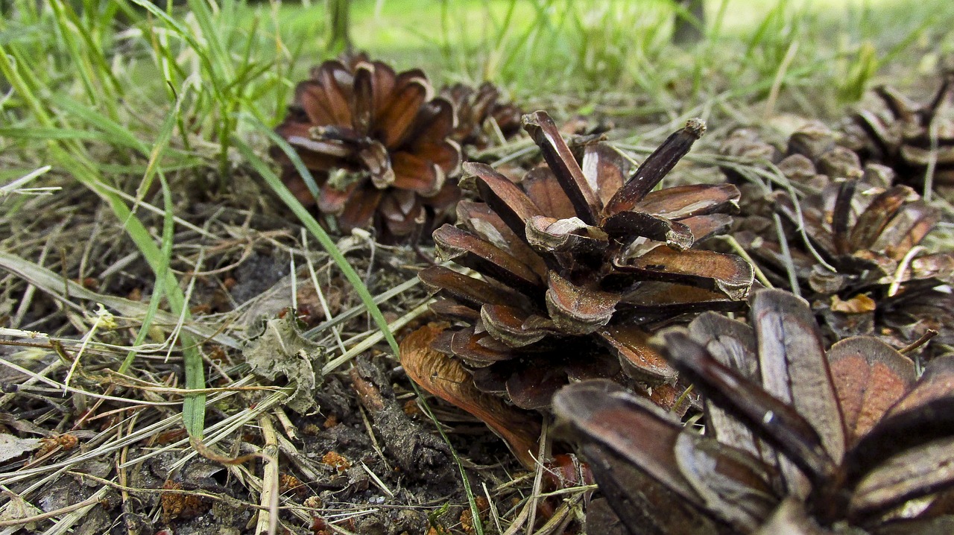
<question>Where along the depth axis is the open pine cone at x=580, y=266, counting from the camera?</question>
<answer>The depth is 4.3 inches.</answer>
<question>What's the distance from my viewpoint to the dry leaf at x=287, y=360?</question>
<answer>The dry leaf at x=287, y=360 sits about 4.7 inches away.</answer>
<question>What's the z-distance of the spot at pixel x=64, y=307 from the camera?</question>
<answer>Approximately 5.3 inches.</answer>
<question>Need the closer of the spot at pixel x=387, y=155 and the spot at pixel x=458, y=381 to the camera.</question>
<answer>The spot at pixel x=458, y=381.</answer>
